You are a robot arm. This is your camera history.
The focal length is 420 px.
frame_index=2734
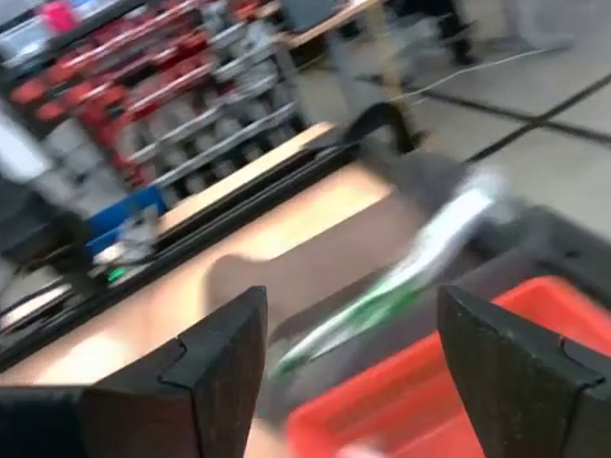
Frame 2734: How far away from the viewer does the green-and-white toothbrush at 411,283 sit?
roughly 9.0 in
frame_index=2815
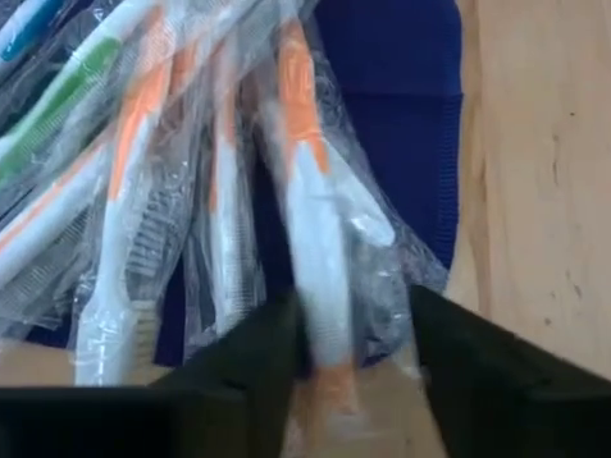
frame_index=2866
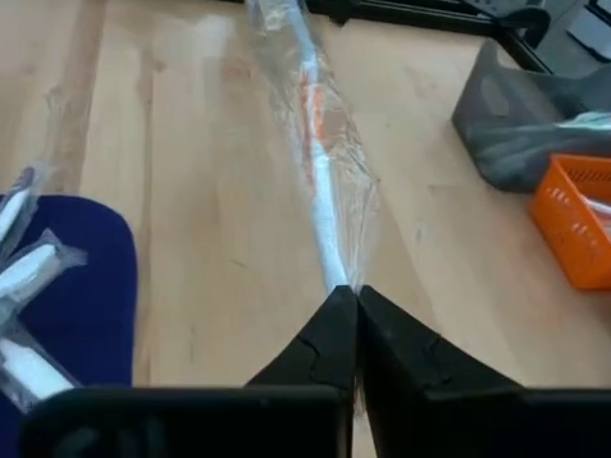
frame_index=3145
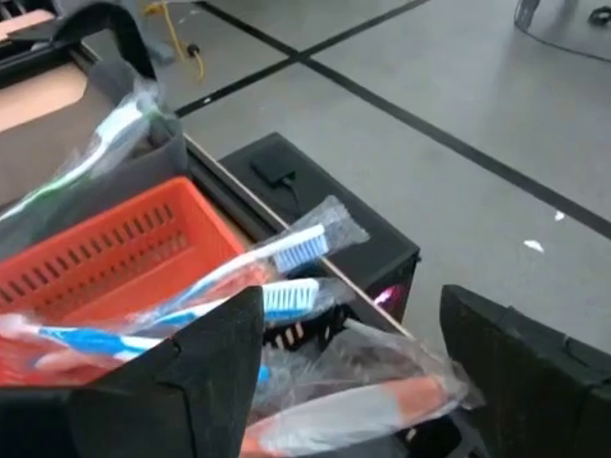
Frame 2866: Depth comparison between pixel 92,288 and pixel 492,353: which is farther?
pixel 492,353
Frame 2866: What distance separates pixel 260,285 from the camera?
roughly 10.7 in
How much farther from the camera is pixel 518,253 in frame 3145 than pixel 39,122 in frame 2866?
38.3 in
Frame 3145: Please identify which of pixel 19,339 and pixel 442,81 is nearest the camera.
pixel 19,339
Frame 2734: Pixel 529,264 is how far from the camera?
roughly 8.1 in
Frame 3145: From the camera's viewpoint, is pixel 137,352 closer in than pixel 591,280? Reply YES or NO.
YES
